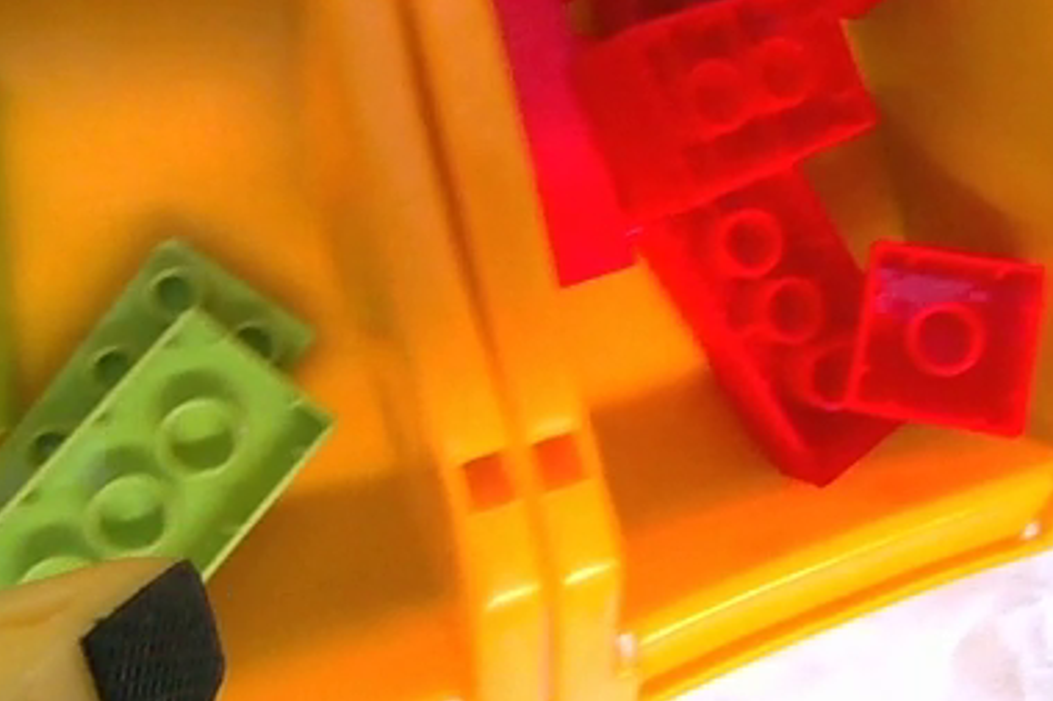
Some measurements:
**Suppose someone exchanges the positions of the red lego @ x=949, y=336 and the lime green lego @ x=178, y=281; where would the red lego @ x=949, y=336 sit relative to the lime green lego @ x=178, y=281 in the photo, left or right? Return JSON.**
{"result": "left"}

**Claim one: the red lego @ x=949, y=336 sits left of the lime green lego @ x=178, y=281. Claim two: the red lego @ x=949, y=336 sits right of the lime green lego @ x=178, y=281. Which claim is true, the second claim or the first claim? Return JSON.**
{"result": "the second claim"}

